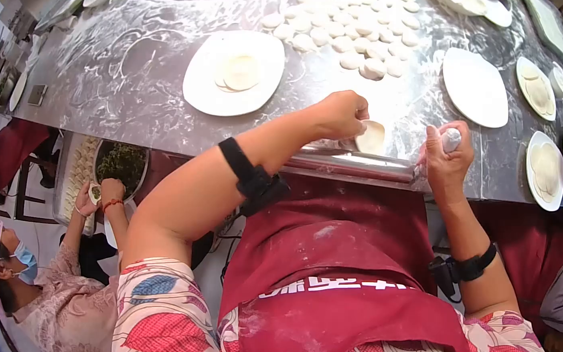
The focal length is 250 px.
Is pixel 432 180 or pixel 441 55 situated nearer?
pixel 432 180

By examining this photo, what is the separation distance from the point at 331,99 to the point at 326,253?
21.2 cm

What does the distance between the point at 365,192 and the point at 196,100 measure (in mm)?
346

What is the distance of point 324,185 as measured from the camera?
43.4 cm

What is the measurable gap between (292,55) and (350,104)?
0.605ft

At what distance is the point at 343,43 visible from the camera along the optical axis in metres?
0.404

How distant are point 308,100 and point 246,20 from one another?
23.7 cm

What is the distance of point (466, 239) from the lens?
0.266 meters

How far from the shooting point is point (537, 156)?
32.9 cm

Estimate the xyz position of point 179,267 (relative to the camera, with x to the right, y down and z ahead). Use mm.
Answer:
(-97, 84, 201)

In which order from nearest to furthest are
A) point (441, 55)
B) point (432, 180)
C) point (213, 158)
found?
point (213, 158)
point (432, 180)
point (441, 55)

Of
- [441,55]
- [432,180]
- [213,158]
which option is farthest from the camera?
[441,55]

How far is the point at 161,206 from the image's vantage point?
0.788ft

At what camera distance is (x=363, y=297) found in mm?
238

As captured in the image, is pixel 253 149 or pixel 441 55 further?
pixel 441 55

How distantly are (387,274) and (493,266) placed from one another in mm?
174

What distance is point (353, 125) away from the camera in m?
0.311

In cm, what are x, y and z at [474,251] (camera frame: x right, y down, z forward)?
(27.1, 11.7, 26.0)

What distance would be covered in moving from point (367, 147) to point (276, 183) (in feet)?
0.520

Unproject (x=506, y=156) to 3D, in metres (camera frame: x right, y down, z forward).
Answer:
(0.463, -0.032, 0.348)

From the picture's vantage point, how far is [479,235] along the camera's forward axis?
10.19 inches

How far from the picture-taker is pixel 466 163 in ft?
0.833
